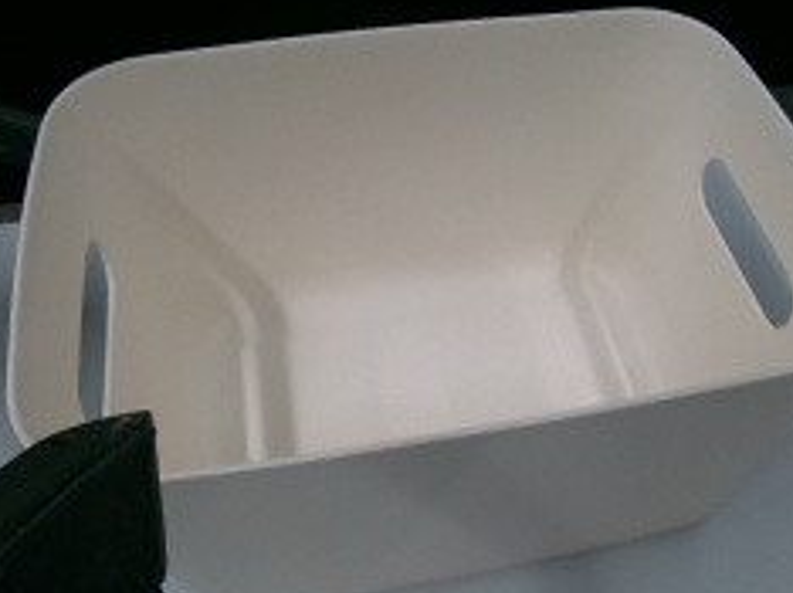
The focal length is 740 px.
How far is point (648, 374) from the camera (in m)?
0.373
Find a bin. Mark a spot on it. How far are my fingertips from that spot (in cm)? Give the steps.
Where the fingertips would meet: pixel (504, 425), depth ≈ 11.2 cm
Bin: pixel (476, 499), depth ≈ 23.7 cm
Forward = object depth − fingertip depth = 23.7 − 11.2 = 12.5 cm
Right of the fingertips ≈ 0.1 cm
Down from the fingertips ≈ 3.1 cm
Total distance = √(forward² + right² + down²) = √(12.5² + 0.1² + 3.1²) = 12.9 cm
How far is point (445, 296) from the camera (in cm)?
40.0
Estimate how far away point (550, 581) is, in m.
0.322
